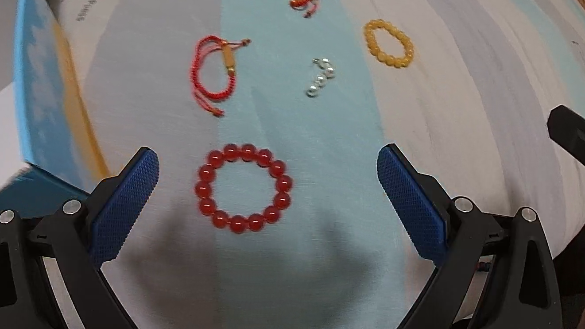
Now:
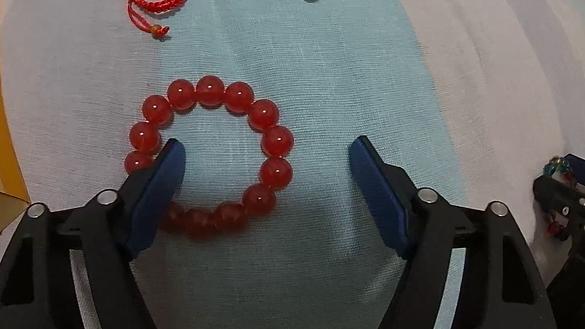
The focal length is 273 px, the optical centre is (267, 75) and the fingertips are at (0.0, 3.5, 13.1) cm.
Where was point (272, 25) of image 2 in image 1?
[287, 114]
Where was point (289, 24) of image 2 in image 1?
[298, 113]
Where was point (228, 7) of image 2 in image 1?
[260, 99]
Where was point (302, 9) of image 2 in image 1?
[307, 103]
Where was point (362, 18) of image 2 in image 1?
[345, 110]
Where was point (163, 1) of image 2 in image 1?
[219, 93]
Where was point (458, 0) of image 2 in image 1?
[424, 89]
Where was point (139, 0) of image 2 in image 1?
[201, 88]
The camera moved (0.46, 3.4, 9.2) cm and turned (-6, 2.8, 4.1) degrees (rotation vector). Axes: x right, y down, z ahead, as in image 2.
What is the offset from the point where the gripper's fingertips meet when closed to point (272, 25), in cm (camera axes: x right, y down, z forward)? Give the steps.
Match in image 1: (287, 114)
Lens distortion: small
With the camera's turn undone = (287, 114) rotated by (6, -2.8, -4.1) degrees = (275, 84)
Disparity in y = 84 − 25 = 59 px
Pixels from centre = 84 − 75 = 9 px
Depth = (focal length × move down − pixels from centre × move ahead) / disparity = (273 × 3.4 − 9 × 9.2) / 59 = (928.2 − 82.8) / 59 = 845.4 / 59 = 14.3 cm
Right of the camera = (x − centre x) × depth / focal length = (272 − 267) × 14.3 / 273 = 0.3 cm
Down from the camera = (y − centre y) × depth / focal length = (25 − 75) × 14.3 / 273 = -2.6 cm
Offset = (right, down, depth) − fingertips = (0.3, -2.6, 14.3) − (0.0, 3.5, 13.1) = (0.3, -6.1, 1.2) cm
Would closing now pinch that exact spot? no
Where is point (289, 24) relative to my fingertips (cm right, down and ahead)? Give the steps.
Match in image 1: (298, 113)
Lens distortion: small
With the camera's turn undone = (298, 113) rotated by (6, -2.8, -4.1) degrees = (286, 82)
Disparity in y = 82 − 24 = 58 px
Pixels from centre = 82 − 75 = 7 px
Depth = (focal length × move down − pixels from centre × move ahead) / disparity = (273 × 3.4 − 7 × 9.2) / 58 = (928.2 − 64.4) / 58 = 863.8 / 58 = 14.9 cm
Right of the camera = (x − centre x) × depth / focal length = (289 − 267) × 14.9 / 273 = 1.2 cm
Down from the camera = (y − centre y) × depth / focal length = (24 − 75) × 14.9 / 273 = -2.8 cm
Offset = (right, down, depth) − fingertips = (1.2, -2.8, 14.9) − (0.0, 3.5, 13.1) = (1.2, -6.3, 1.8) cm
Would closing now pinch that exact spot? no
